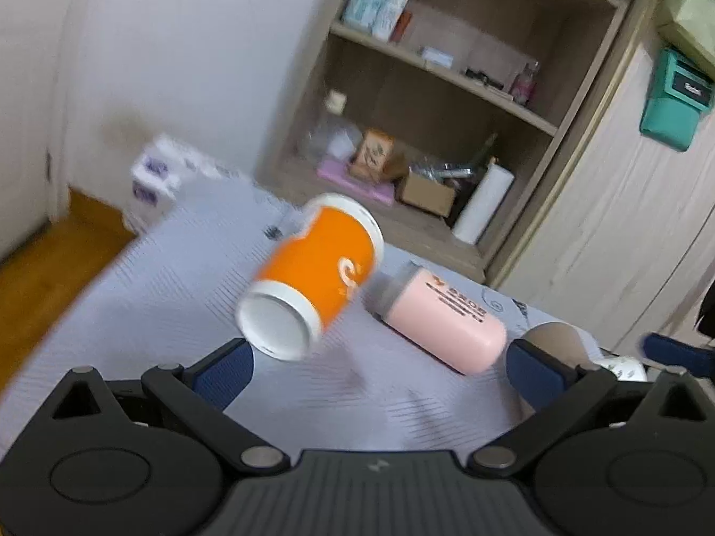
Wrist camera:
The width of the pink cup at (428, 311) is 61 mm.
Judging from the image, the pink cup at (428, 311) is about 120 mm long.
In this photo, of the orange paper cup at (316, 270) and the pink cup at (428, 311), the more distant one is the pink cup.
